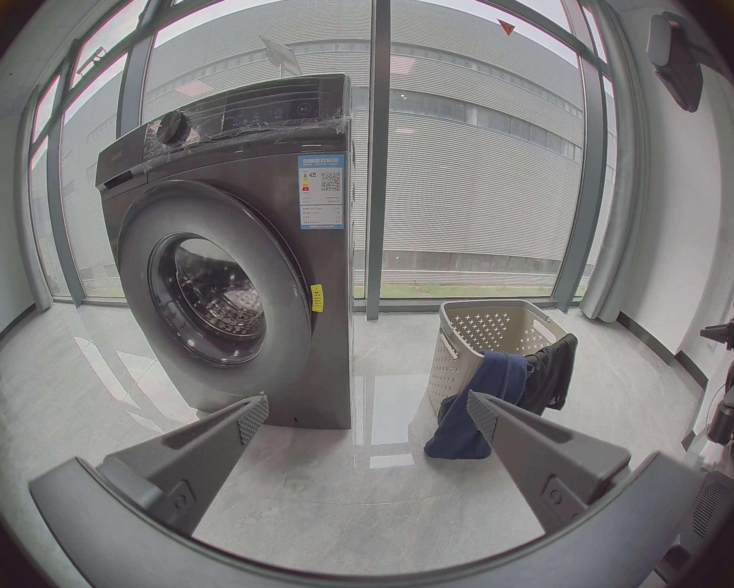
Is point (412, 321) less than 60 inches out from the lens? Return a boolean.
True
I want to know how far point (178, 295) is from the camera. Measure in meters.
0.409 meters.
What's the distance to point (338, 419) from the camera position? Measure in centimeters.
54.1 centimeters.
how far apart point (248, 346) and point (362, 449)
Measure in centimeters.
43.0 centimeters.
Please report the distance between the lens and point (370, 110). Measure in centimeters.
71.2 centimeters.
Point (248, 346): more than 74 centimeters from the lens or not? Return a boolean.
False
